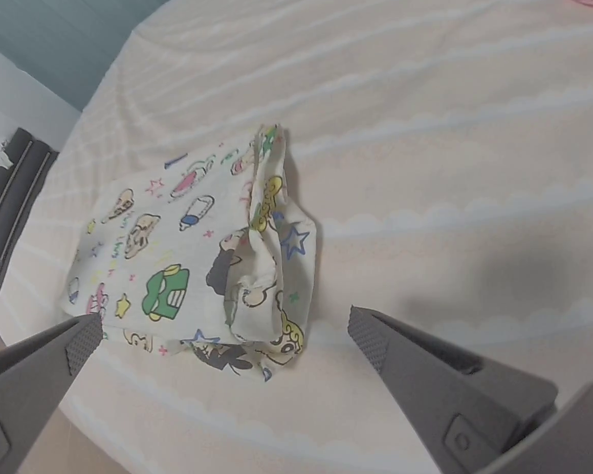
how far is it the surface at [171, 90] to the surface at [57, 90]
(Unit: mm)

2177 millimeters

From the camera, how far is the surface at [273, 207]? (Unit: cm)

20.8 centimeters

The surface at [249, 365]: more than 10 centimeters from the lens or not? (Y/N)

Y

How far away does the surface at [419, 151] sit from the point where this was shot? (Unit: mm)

200 millimeters

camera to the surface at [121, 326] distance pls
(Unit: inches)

7.2 inches

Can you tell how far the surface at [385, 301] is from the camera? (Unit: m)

0.179 meters

